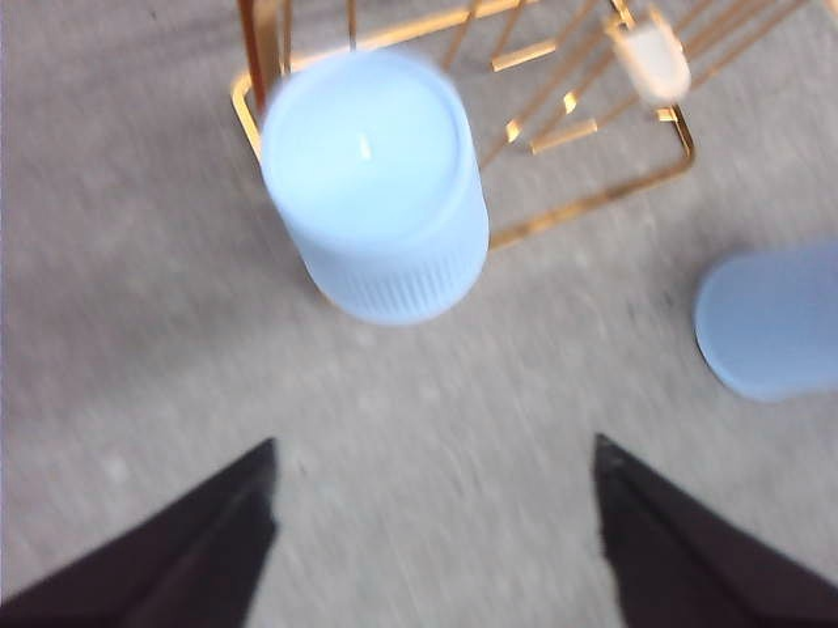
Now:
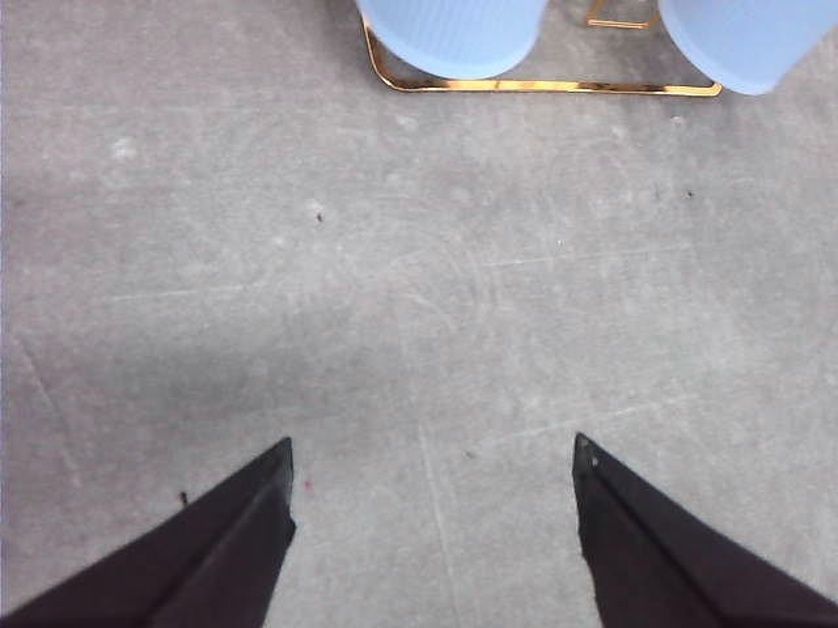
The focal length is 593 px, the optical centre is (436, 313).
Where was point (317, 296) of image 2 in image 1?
[317, 547]
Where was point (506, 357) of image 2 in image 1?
[501, 546]
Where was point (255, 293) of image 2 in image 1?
hidden
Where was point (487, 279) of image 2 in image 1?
[471, 473]
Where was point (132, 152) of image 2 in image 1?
[130, 470]
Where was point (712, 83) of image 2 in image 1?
[685, 150]
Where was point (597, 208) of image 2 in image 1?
[571, 357]
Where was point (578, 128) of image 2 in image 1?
[538, 274]
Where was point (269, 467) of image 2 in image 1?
on the gripper
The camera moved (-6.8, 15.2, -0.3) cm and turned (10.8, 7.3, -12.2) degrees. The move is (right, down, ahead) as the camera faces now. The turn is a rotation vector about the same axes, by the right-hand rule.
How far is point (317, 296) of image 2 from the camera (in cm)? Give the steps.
In image 1: (317, 547)
Lens distortion: small
Without the rotation = (317, 547) rotated by (-10.8, -7.3, 12.2) degrees = (153, 656)
Shift in y = 656 - 296 = 360 px
Pixels from centre = 656 - 313 = 343 px
Depth = (focal length * move down - pixels from centre * move ahead) / shift = (593 * 15.2 - 343 * (-0.3)) / 360 = (9013.6 - (-102.9)) / 360 = 9116.5 / 360 = 25.3 cm
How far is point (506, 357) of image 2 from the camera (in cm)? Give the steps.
In image 1: (501, 546)
Lens distortion: small
Without the rotation = (501, 546) rotated by (-10.8, -7.3, 12.2) degrees = (360, 688)
Shift in y = 688 - 357 = 331 px
Pixels from centre = 688 - 313 = 375 px
Depth = (focal length * move down - pixels from centre * move ahead) / shift = (593 * 15.2 - 375 * (-0.3)) / 331 = (9013.6 - (-112.5)) / 331 = 9126.1 / 331 = 27.6 cm
